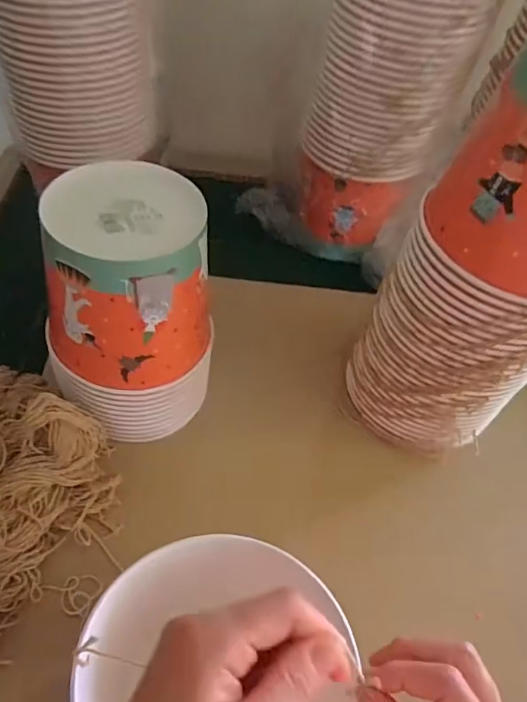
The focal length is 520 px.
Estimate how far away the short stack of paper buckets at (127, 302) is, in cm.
47.7
